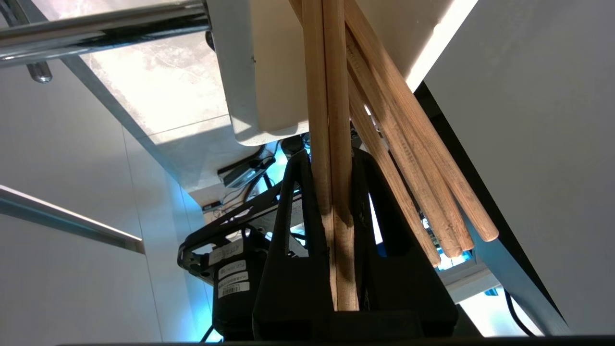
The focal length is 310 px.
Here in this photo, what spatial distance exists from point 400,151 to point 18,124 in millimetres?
524

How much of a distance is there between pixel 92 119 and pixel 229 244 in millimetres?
488

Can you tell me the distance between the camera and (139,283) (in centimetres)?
61.3

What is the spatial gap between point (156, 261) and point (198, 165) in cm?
66.9

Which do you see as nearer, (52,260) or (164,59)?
(52,260)

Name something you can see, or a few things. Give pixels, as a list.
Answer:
- chrome rail [105,26]

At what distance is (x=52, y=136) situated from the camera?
48.7 centimetres

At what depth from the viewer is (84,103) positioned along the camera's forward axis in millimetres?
640

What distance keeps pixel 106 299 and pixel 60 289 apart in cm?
10.4

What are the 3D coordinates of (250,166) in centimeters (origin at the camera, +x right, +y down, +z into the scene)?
(-26.1, -5.3, 149.6)

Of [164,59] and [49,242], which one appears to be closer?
[49,242]

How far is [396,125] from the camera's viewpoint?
0.124m

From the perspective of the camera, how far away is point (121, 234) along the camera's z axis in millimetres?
607

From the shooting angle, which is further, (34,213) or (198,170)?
(198,170)

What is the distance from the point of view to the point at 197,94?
95.0cm

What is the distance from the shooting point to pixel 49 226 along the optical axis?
1.355 feet

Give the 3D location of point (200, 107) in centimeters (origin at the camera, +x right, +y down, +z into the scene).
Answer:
(-33.8, -22.8, 101.0)

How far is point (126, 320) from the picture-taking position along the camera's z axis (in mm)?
516
